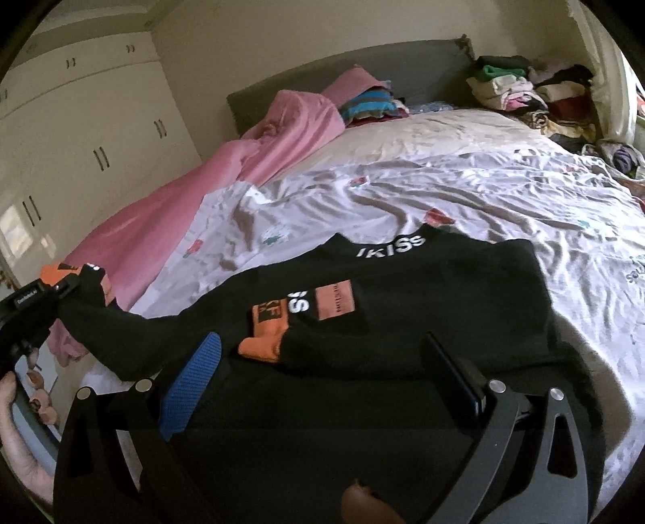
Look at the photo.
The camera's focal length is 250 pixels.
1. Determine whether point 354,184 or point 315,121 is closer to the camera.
point 354,184
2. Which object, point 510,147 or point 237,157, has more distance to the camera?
point 237,157
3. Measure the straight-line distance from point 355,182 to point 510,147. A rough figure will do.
roughly 57 cm
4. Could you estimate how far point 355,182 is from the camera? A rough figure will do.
roughly 58 cm
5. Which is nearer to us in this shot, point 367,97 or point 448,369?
point 448,369
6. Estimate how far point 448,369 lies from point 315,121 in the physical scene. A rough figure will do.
roughly 135 cm
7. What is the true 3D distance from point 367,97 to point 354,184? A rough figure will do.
roughly 117 cm
